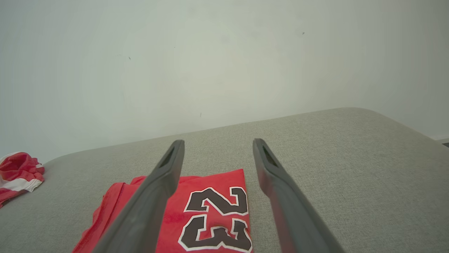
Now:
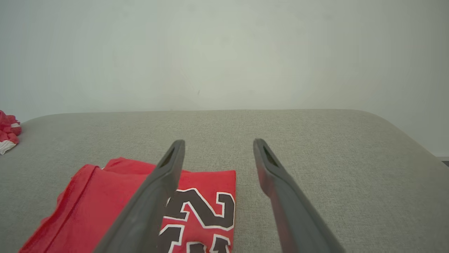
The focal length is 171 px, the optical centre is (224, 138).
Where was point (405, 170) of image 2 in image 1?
[394, 149]
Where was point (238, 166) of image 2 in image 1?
[245, 168]
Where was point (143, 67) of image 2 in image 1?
[149, 100]
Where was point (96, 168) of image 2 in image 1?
[124, 184]
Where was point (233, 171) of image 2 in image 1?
[241, 169]
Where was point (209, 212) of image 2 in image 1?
[226, 203]
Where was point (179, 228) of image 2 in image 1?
[202, 217]
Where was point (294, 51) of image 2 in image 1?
[279, 67]
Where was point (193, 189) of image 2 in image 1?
[209, 188]
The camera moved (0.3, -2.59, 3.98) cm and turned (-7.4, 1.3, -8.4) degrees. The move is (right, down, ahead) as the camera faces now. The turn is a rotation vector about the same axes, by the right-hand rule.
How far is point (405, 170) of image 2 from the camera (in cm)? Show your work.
Match in image 1: (394, 149)
Lens distortion: too large to triangulate
Estimated depth ≈ 24.4 cm
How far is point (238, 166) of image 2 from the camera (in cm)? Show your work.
Match in image 1: (245, 168)
Lens distortion: small
Without the rotation = (245, 168) rotated by (7.4, -1.3, 8.4) degrees = (238, 148)
Disparity in y = 148 - 166 = -18 px
Pixels from centre = 148 - 138 = 10 px
Depth = (focal length · move down - pixels from centre · move ahead) / disparity = (171 · (-2.59) - 10 · 3.98) / (-18) = (-442.89 - 39.8) / (-18) = -482.69 / (-18) = 26.8 cm
